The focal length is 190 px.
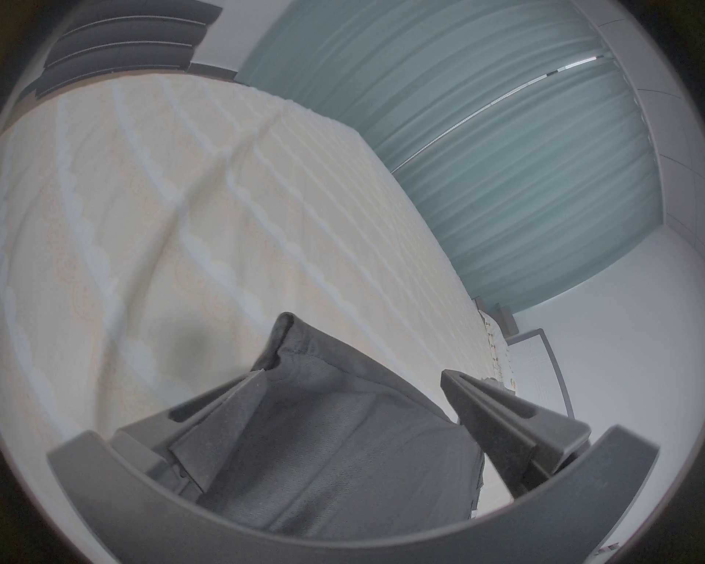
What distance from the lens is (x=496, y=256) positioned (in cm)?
126.1

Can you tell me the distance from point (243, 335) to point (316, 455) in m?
0.102

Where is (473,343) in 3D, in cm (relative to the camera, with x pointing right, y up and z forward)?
(50.2, -25.6, 68.6)

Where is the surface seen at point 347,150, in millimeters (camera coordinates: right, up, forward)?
(-14, 422, 537)

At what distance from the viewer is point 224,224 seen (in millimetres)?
144

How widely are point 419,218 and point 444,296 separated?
0.504m

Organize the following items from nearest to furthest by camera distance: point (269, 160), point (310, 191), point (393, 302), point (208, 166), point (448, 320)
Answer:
point (208, 166), point (269, 160), point (310, 191), point (393, 302), point (448, 320)

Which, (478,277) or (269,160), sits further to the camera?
(478,277)

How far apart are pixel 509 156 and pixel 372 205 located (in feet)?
3.991

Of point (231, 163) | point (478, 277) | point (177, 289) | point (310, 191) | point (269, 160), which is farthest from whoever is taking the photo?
point (478, 277)

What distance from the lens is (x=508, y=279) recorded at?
134.1 centimetres

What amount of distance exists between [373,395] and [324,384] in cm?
6.2

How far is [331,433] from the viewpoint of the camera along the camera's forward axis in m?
0.122

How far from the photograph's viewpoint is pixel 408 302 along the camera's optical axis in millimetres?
346

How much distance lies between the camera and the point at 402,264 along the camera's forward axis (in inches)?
16.22

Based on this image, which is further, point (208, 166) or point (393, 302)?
point (393, 302)

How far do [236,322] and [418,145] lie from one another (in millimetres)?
1378

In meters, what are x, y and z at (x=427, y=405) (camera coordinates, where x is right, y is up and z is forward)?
(0.111, -0.181, 0.239)

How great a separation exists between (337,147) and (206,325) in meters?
0.569

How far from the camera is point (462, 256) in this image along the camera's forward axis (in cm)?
134.3

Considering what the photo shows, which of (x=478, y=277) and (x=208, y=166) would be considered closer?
(x=208, y=166)

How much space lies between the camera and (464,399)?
67 millimetres

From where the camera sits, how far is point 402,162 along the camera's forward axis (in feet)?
3.638
